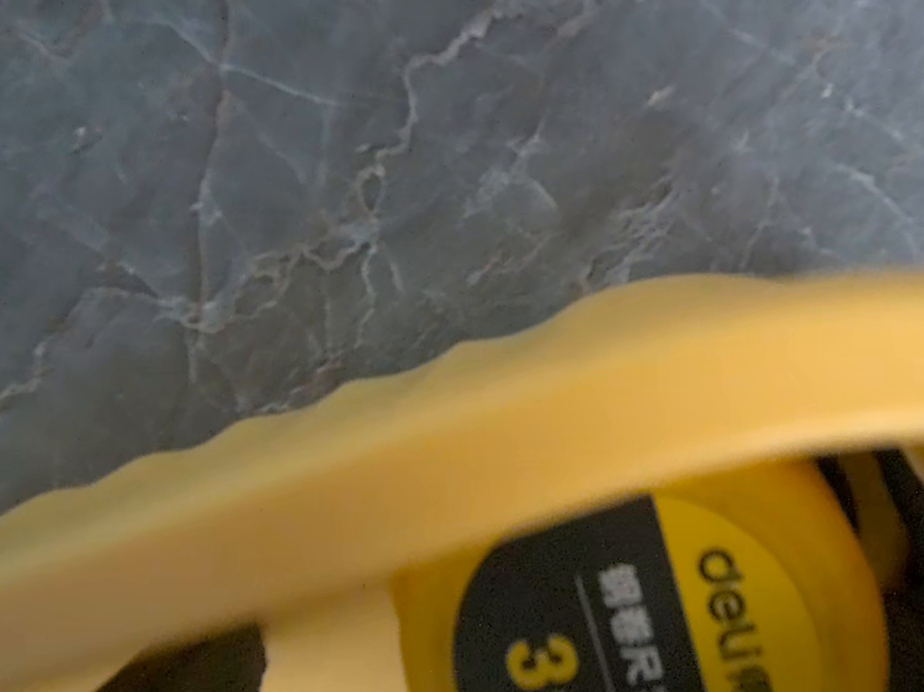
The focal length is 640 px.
Q: How far is the yellow tape measure @ (643, 670) from the end effector fingertips? Roughly is fine.
A: 1 inch
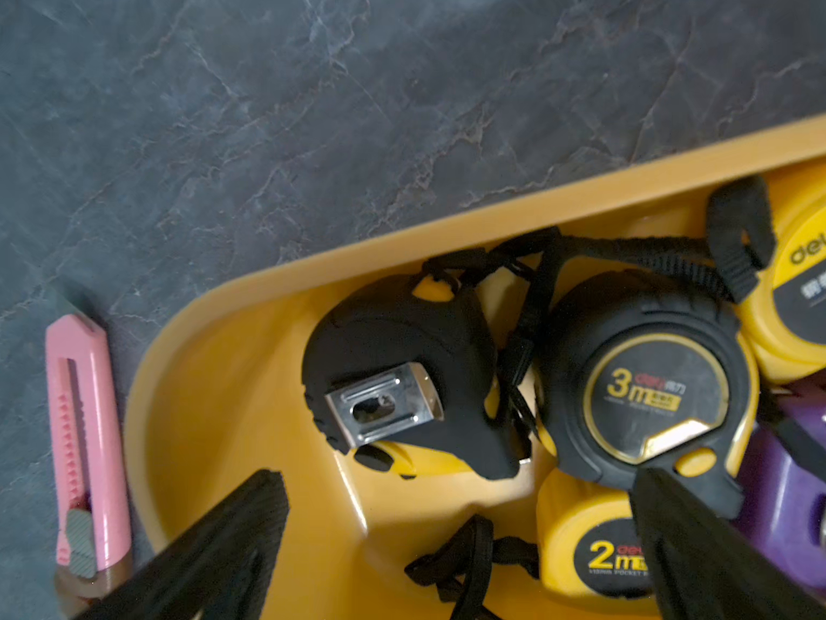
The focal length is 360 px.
Q: How far is the pink utility knife @ (86, 439) from the end effector fingertips? Roughly is fine.
A: 6 inches
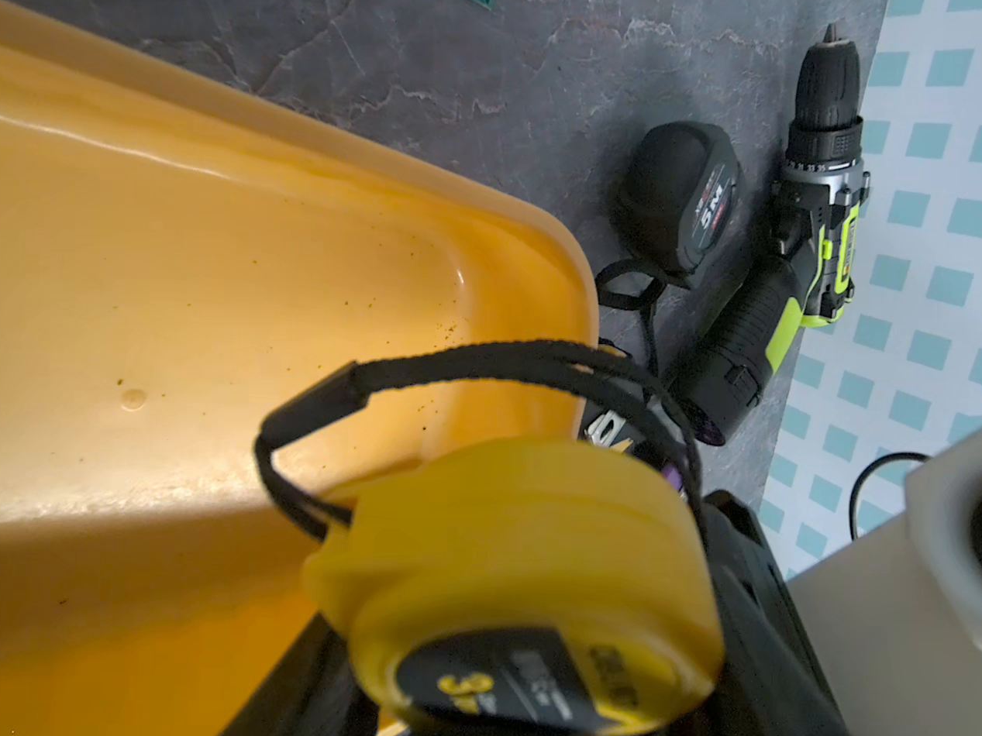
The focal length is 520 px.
Q: How far is the black tape measure @ (683, 201) from the end effector fingertips? Roughly is fine.
A: 7 inches
